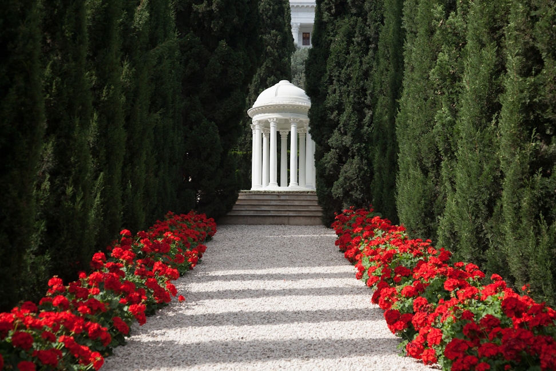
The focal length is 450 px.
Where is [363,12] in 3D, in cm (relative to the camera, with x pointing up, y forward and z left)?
(458, 1184, -226)

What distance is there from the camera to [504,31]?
4.93 m

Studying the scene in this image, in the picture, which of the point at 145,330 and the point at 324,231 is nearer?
the point at 145,330

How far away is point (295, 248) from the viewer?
10023mm

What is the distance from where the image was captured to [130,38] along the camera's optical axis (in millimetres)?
7738

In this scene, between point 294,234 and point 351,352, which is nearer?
point 351,352

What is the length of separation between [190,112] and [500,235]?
9799mm

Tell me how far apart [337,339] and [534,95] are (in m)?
3.07

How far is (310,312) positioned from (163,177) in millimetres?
5919

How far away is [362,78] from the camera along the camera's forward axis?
37.9ft

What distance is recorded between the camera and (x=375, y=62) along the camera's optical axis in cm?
1118

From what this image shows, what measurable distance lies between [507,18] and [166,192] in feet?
25.3

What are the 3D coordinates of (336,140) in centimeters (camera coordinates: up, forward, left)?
(119, 1184, -155)

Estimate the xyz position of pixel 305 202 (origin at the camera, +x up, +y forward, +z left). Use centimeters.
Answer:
(-62, 1642, -102)

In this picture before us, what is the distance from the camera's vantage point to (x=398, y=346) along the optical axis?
13.5 feet

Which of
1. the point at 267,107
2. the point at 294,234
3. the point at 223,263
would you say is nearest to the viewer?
the point at 223,263

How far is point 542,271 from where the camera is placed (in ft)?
13.4

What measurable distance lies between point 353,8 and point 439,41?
579cm

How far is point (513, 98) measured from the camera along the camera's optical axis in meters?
4.42

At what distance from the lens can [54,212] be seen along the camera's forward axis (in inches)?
195

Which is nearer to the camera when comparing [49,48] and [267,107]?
[49,48]

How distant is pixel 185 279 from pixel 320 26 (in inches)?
336

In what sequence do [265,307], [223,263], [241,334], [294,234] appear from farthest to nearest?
[294,234]
[223,263]
[265,307]
[241,334]
